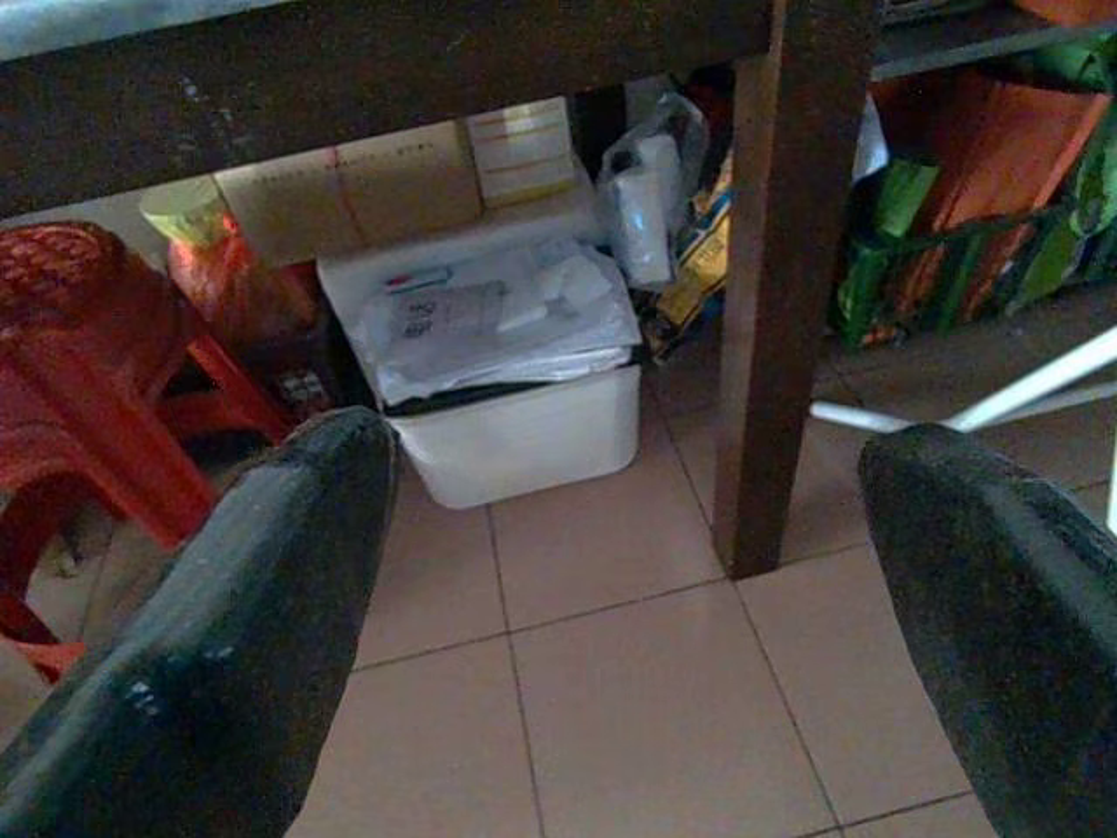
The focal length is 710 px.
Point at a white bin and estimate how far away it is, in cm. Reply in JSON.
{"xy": [508, 411], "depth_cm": 84.8}
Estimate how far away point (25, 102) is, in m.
0.342
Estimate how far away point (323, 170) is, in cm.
86.1
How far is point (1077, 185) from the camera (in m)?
0.886
